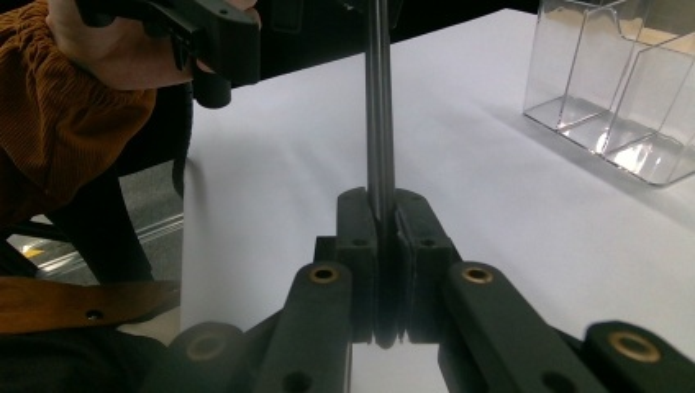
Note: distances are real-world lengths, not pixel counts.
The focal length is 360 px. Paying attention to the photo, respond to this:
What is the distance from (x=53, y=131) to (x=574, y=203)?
0.374 metres

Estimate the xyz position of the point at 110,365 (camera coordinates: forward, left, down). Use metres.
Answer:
(0.271, 0.181, 0.131)

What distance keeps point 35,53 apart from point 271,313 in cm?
24.3

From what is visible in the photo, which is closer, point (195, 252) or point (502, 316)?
point (502, 316)

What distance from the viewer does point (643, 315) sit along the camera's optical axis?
17.6 centimetres

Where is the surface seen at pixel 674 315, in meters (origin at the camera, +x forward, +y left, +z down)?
(0.174, -0.161, 0.059)

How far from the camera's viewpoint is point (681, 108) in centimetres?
20.3

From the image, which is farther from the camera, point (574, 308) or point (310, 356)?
point (574, 308)

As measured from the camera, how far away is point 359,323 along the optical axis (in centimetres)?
7.7

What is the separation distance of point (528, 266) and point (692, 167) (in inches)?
5.15

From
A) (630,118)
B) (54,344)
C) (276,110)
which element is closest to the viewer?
(630,118)

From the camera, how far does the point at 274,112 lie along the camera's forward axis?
1.356 ft

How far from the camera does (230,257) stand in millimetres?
252

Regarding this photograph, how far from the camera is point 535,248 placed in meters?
0.216

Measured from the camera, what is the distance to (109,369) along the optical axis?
0.267 metres

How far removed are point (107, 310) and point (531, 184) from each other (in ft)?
1.334

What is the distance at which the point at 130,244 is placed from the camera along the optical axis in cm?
46.6
